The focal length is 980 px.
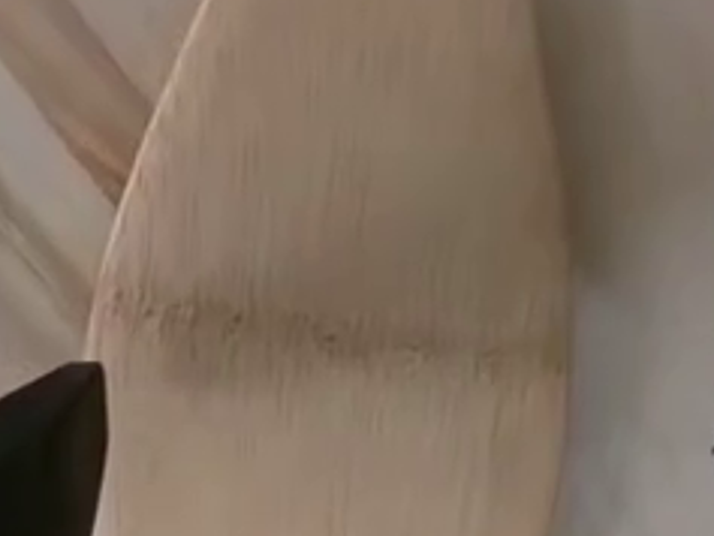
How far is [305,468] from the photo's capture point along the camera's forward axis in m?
0.122

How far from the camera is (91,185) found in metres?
0.117

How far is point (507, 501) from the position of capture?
12.6 centimetres

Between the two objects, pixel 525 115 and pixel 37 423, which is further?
pixel 525 115

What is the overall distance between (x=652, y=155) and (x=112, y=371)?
71mm

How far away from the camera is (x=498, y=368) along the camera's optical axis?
0.119 metres

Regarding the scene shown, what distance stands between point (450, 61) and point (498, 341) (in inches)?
1.33

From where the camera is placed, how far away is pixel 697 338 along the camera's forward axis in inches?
5.20

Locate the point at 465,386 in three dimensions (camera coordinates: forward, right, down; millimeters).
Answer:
(120, 13, 15)

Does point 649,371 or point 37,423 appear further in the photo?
point 649,371

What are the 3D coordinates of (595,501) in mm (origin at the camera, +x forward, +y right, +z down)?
(141, 34, 34)

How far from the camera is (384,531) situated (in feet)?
0.415

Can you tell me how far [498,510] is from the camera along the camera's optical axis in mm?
127

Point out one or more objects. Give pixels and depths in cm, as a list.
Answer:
- blade [341,314]: 11.5 cm

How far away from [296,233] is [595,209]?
0.039 meters

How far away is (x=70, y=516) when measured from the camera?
0.095 metres

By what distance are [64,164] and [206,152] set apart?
0.019 m

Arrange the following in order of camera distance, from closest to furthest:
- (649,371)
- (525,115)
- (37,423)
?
(37,423) → (525,115) → (649,371)
